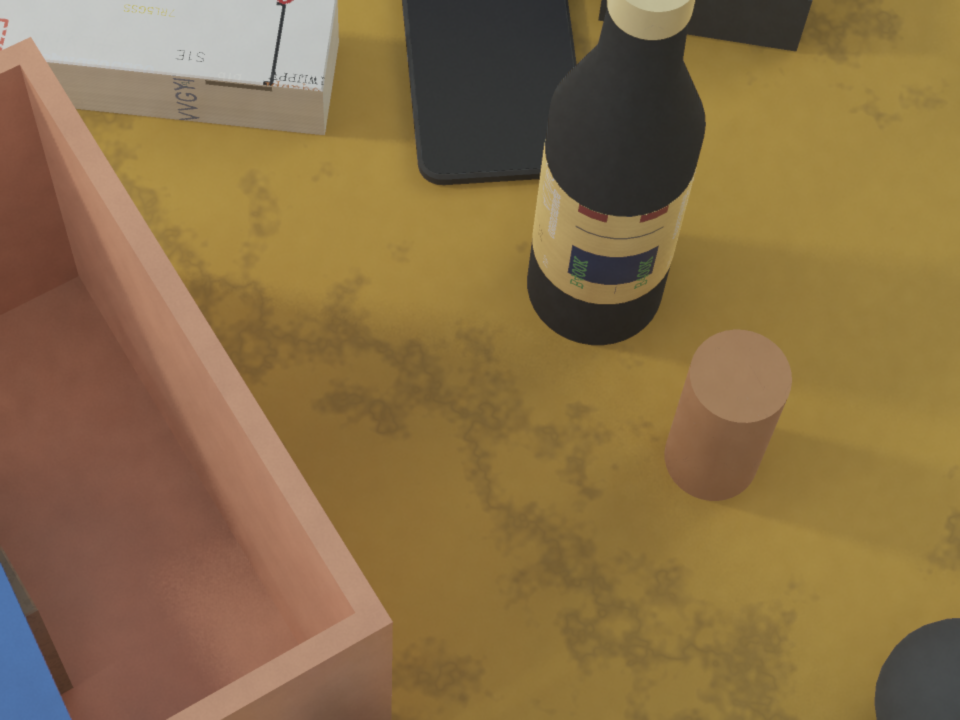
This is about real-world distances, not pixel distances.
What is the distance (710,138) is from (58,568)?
34.9cm

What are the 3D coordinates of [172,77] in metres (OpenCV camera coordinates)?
(-0.134, -0.123, 0.935)

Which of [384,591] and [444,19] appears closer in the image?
[384,591]

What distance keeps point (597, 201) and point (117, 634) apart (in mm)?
260

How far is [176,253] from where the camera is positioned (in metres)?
0.939

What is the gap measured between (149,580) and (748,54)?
36.9 centimetres

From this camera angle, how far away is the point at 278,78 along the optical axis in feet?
3.064

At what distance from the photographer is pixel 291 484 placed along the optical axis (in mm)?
712

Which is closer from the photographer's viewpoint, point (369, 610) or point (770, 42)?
point (369, 610)

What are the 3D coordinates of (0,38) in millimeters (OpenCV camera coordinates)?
(-210, -141, 937)

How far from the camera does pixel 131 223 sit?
752 millimetres

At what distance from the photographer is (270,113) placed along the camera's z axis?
3.129ft

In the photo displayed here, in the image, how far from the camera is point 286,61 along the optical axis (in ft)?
3.076

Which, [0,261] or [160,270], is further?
[0,261]

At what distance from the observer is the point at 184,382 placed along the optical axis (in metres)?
0.793

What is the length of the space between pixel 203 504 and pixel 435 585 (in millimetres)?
102

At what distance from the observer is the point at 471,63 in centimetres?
97.7

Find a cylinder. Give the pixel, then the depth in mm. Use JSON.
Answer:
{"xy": [727, 414], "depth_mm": 826}
